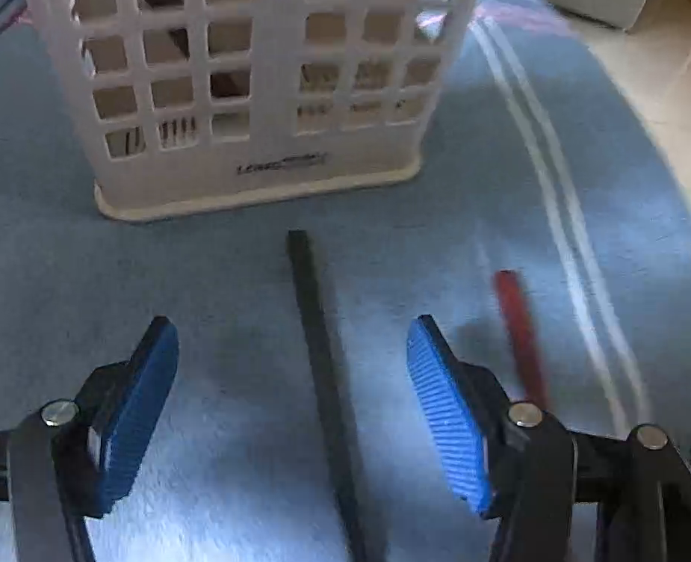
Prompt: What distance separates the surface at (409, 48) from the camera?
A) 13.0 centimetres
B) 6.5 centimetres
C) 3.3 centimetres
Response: A

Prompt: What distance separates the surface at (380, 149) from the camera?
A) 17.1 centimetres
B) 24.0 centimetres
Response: A

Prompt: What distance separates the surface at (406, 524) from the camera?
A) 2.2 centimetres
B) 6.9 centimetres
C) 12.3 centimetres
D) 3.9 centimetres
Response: C

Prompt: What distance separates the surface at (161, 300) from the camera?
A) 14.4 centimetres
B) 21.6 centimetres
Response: A

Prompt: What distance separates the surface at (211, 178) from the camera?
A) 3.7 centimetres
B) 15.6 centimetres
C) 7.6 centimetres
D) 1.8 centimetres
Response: B

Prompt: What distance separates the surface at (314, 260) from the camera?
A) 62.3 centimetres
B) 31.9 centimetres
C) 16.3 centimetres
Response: C

